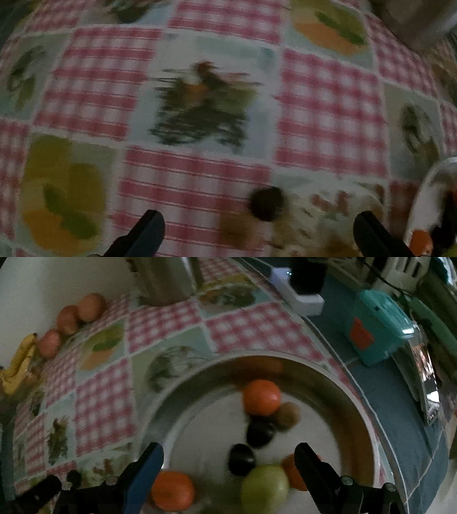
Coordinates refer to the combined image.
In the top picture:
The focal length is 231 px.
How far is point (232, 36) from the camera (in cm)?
21.9
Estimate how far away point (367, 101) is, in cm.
23.0
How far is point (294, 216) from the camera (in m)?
0.18
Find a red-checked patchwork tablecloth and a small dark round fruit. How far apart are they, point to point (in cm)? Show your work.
Red-checked patchwork tablecloth: pixel (215, 4), depth ≈ 22.7 cm
Small dark round fruit: pixel (267, 203), depth ≈ 16.3 cm
Gap across the image ≈ 21.1 cm
Depth gap = 22.7 − 16.3 = 6.4 cm
Total distance = √(gap across the image² + depth gap²) = √(21.1² + 6.4²) = 22.0 cm
